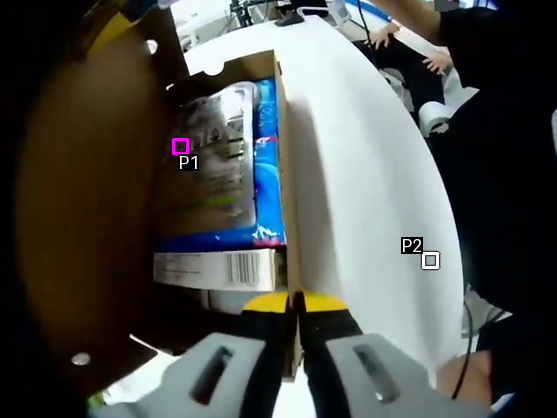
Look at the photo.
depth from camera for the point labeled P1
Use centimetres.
16.5 centimetres
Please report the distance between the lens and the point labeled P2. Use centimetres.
15.0 centimetres
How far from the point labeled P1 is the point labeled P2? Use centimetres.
29.8 centimetres
